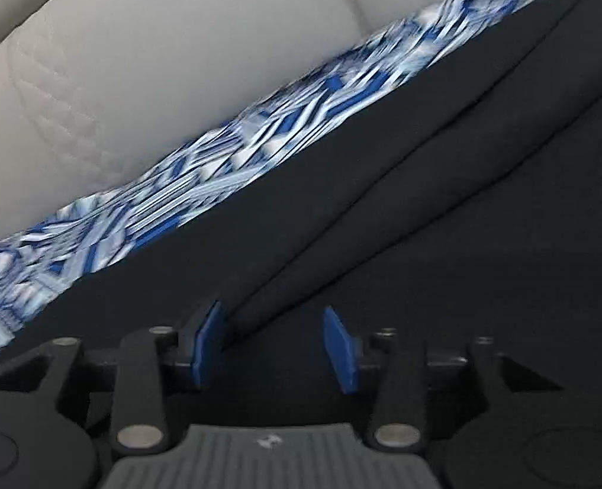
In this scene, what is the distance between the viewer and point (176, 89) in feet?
1.357

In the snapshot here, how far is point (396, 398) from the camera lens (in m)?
0.071

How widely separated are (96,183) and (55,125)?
81mm

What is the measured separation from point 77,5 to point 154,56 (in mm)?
112

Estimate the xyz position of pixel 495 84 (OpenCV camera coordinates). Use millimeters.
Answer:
(94, -74, 187)

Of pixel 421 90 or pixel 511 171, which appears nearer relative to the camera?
pixel 511 171

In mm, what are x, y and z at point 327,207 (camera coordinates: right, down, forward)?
(11, -15, 175)

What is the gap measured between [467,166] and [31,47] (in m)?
0.458

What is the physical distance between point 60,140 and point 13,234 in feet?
0.530

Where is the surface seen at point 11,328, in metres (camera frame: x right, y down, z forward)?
(-0.246, 0.079, 0.317)

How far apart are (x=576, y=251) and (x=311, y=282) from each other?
97 mm

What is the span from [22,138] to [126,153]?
132 millimetres

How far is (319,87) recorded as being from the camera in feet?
1.204

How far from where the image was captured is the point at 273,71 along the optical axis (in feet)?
1.381

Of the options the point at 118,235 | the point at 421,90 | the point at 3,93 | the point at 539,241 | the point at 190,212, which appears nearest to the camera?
the point at 539,241

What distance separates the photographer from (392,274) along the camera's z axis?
0.528ft

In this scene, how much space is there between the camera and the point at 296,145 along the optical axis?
0.955ft

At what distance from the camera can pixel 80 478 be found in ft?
0.153

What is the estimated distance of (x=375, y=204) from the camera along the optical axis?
0.560ft

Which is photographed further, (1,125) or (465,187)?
(1,125)

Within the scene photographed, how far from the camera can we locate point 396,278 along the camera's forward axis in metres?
0.159

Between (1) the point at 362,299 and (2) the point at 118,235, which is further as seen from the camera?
(2) the point at 118,235

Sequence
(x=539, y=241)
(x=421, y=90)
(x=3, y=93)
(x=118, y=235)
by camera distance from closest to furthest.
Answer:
(x=539, y=241), (x=421, y=90), (x=118, y=235), (x=3, y=93)
